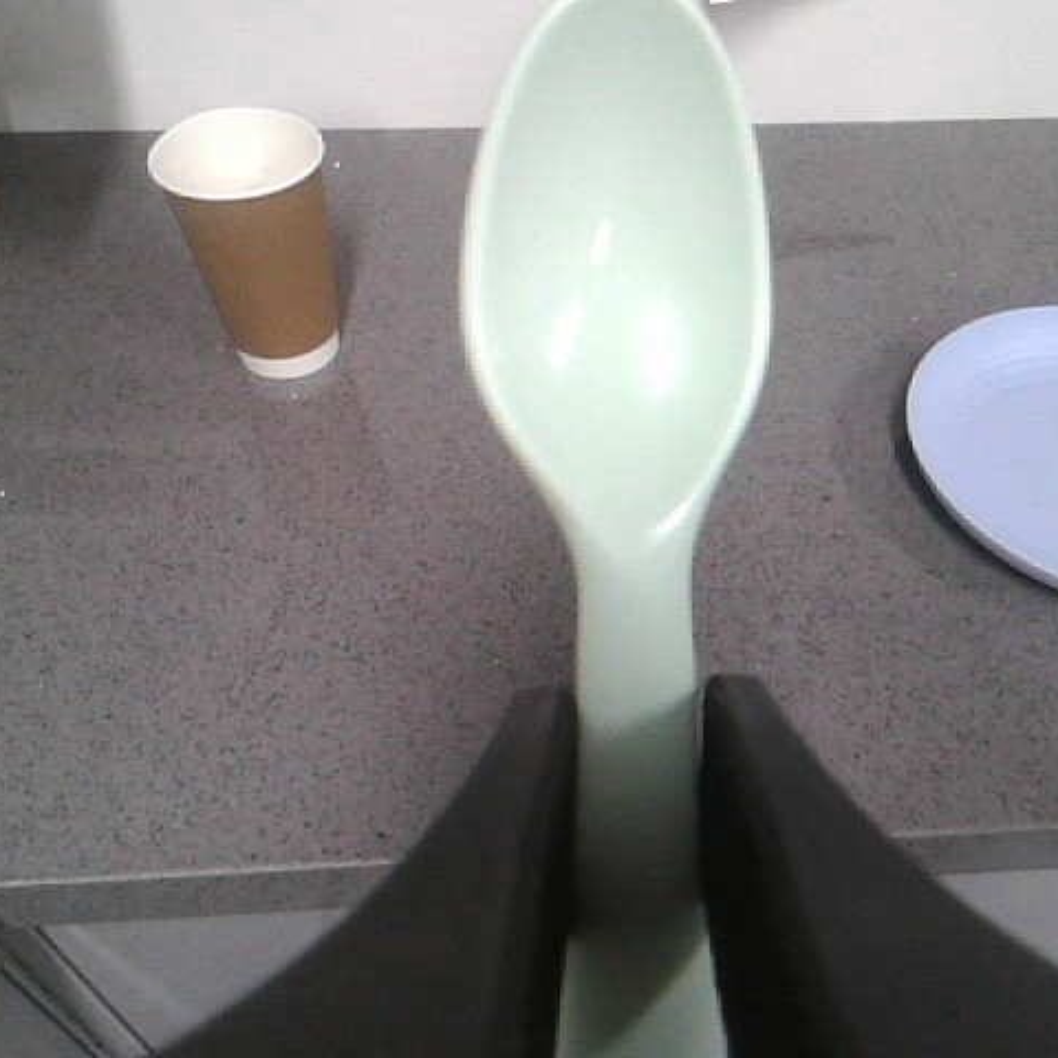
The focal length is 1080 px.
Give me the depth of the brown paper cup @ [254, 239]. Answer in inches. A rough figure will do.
22
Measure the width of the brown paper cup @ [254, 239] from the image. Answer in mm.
77
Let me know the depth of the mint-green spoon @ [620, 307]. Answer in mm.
147
